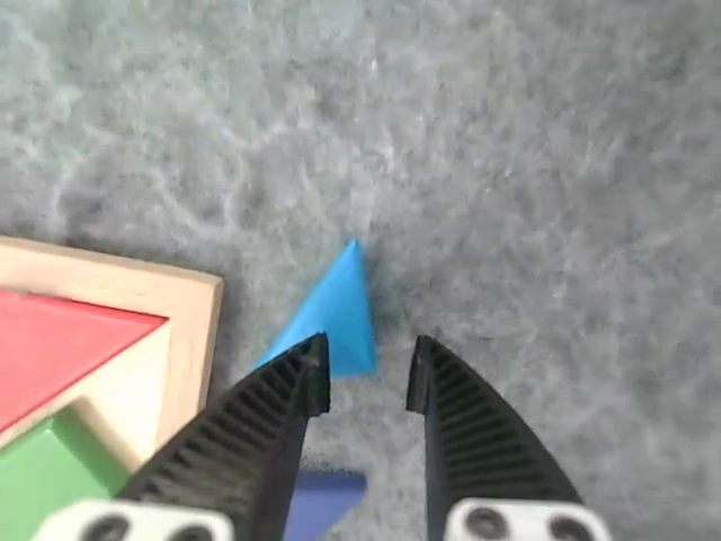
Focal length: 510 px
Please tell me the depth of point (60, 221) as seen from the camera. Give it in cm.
I'd estimate 12.9 centimeters.
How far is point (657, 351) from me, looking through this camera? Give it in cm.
It's about 14.2 centimeters away.
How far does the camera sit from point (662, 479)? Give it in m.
About 0.150 meters.
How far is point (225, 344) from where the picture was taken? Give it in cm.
Somewhere near 13.7 centimeters.
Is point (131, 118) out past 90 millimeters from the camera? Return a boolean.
True
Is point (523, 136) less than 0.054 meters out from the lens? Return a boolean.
False
